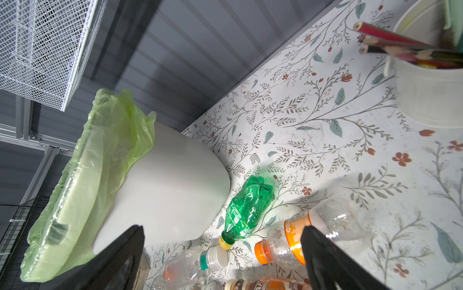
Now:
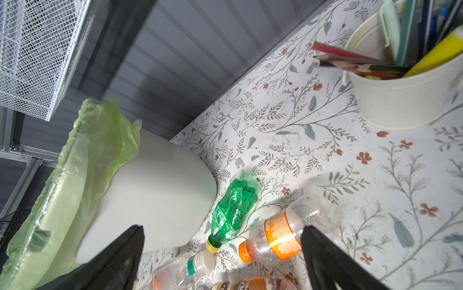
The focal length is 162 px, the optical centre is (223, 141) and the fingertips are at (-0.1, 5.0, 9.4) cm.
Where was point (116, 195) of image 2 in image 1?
[131, 190]
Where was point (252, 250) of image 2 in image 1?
[269, 251]
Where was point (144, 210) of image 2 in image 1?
[157, 205]
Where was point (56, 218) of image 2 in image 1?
[73, 212]
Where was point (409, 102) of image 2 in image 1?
out of view
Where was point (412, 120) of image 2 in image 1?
out of view
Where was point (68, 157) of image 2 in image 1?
[83, 150]
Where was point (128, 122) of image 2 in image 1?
[143, 114]
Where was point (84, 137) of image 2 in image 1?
[99, 129]
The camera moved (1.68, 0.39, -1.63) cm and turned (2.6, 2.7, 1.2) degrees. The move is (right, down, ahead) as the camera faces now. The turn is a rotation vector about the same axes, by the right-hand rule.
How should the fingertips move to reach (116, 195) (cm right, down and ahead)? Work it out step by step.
In image 1: (131, 190)
Lens distortion: small
Corrected for the turn = (131, 190) rotated by (-2.6, -2.7, -1.2) degrees = (120, 202)
Shift in y = 202 - 195 = 7 px, too small to triangulate
Depth: about 24.2 cm
Right of the camera: about -15.9 cm
Down from the camera: about 7.6 cm
Offset = (right, down, depth) - fingertips = (-15.9, 7.6, 24.2) - (-0.1, 5.0, 9.4) = (-15.8, 2.6, 14.8) cm
Between the fingers? no
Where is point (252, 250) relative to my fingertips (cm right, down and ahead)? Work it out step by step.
In image 1: (269, 251)
Lens distortion: small
Corrected for the turn = (269, 251) rotated by (-2.6, -2.7, -1.2) degrees = (265, 260)
Shift in x = 265 - 252 = 13 px
Pixels from centre = 265 - 223 = 42 px
Depth = (focal length * move right - pixels from centre * move ahead) / shift = (162 * 1.68 - 42 * (-1.63)) / 13 = (272.16 - (-68.46)) / 13 = 340.62 / 13 = 26.2 cm
Right of the camera: about 4.7 cm
Down from the camera: about 16.5 cm
Offset = (right, down, depth) - fingertips = (4.7, 16.5, 26.2) - (-0.1, 5.0, 9.4) = (4.8, 11.5, 16.8) cm
Between the fingers? no
